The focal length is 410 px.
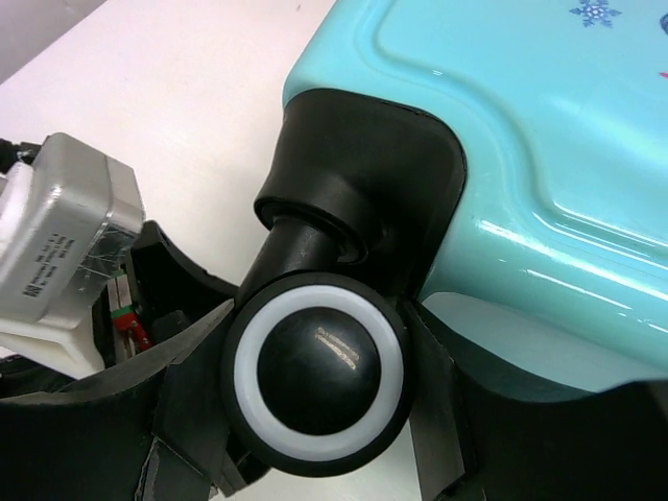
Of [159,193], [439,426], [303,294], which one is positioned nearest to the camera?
[439,426]

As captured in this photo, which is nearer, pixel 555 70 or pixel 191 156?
pixel 555 70

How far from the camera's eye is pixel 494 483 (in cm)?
6.4

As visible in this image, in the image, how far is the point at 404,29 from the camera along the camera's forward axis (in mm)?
156

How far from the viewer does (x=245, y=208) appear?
0.379 m

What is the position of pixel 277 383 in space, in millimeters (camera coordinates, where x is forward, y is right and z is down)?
(113, -16, 36)

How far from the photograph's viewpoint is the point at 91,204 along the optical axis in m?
0.102

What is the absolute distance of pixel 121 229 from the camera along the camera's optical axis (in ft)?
0.359

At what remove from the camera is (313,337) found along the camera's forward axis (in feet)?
0.379

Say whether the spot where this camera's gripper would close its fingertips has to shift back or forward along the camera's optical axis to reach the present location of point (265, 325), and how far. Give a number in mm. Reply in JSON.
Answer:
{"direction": "back", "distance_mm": 33}

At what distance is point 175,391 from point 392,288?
0.088m

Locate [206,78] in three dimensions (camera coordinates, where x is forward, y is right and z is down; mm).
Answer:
(451, -143, -192)

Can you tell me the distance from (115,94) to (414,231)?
44.3 centimetres

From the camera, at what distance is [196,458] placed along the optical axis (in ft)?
0.310

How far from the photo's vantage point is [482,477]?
65 millimetres

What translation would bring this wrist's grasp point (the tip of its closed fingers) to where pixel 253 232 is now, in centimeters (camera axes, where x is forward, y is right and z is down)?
(21.9, -6.9, -3.8)

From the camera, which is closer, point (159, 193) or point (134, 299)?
point (134, 299)

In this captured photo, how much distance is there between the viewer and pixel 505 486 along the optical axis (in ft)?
0.199

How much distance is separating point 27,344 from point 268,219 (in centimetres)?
8.7

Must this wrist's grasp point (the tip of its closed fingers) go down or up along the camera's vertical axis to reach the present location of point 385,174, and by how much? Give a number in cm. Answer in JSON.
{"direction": "up", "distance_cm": 4.5}

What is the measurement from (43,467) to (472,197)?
0.123m

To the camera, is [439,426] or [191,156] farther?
[191,156]

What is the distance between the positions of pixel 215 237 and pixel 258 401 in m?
0.275

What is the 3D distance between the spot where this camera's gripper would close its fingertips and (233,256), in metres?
0.225

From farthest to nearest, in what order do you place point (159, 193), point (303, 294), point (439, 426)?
point (159, 193), point (303, 294), point (439, 426)

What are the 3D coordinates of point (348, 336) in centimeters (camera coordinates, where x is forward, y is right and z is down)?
(11.5, 0.3, 2.3)
